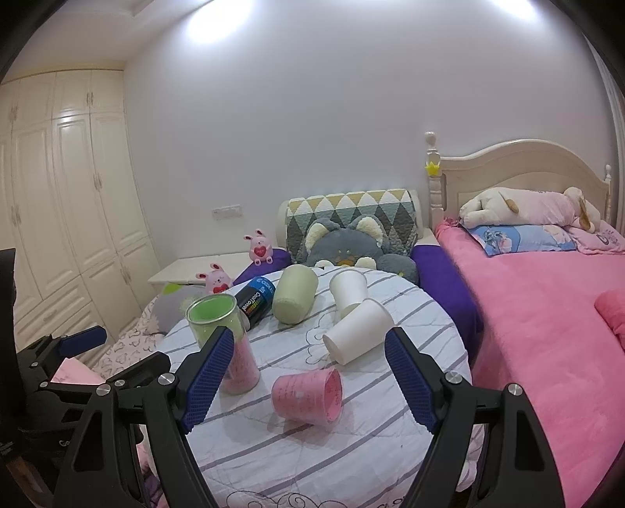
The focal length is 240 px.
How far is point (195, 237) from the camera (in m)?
1.650
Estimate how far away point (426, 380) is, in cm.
7.2
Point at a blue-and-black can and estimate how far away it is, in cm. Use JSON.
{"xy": [254, 299], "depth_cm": 43.6}
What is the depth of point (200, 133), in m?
1.271
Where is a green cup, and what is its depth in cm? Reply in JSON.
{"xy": [213, 311], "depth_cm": 29.3}
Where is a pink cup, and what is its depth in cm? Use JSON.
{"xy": [311, 397], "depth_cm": 21.4}
